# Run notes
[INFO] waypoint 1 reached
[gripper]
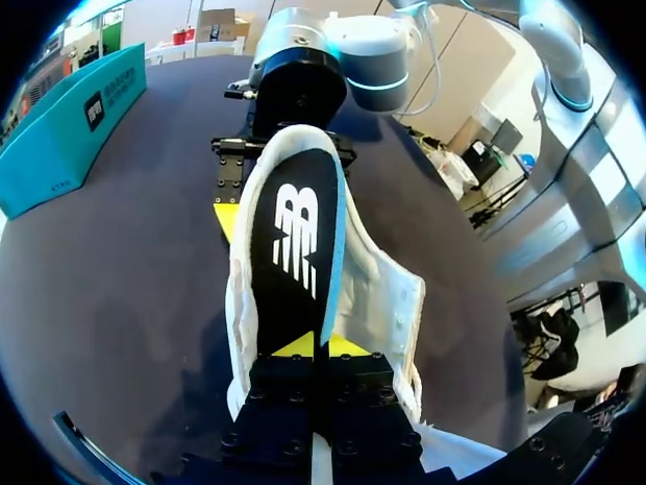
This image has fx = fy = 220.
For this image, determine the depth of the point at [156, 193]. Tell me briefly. The depth is 19.8cm.
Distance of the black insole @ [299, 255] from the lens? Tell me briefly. Around 10.8cm.
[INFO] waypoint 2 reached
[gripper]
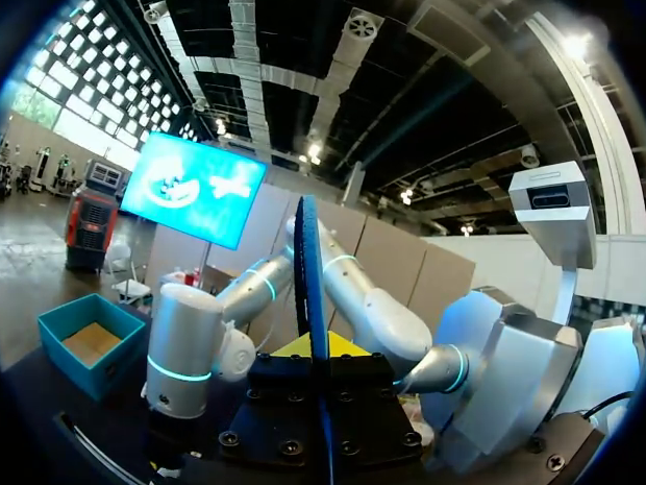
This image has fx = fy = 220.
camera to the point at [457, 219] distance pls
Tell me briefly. 784.9cm from the camera.
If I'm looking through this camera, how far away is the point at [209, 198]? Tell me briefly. Around 137.8cm.
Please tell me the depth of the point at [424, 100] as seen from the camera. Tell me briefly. About 417.4cm.
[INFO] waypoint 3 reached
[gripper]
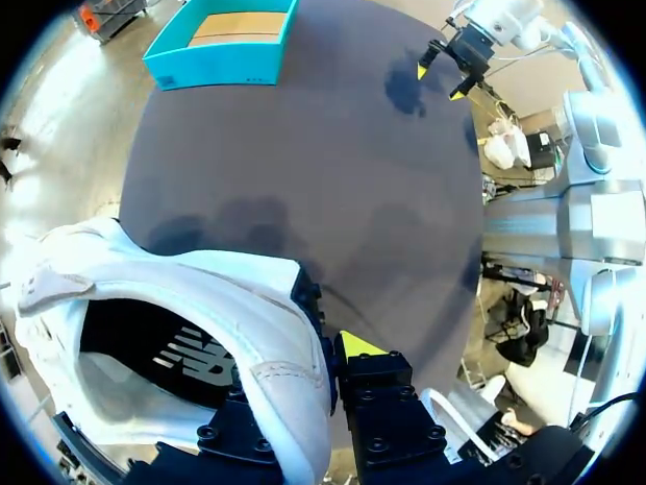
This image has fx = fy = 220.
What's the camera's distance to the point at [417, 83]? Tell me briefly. I'd say 49.6cm.
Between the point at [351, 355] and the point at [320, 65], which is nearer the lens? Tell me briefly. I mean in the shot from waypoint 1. The point at [351, 355], it seems.
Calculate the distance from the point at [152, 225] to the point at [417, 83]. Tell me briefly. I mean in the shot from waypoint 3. Roughly 79.2cm in a straight line.
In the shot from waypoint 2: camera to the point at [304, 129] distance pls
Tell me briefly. Somewhere near 717.0cm.
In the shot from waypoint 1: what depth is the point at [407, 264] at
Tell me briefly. Somewhere near 25.0cm.
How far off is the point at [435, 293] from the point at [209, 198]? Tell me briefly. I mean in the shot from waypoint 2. About 249.1cm apart.
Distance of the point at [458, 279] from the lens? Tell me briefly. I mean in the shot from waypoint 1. Close to 26.7cm.
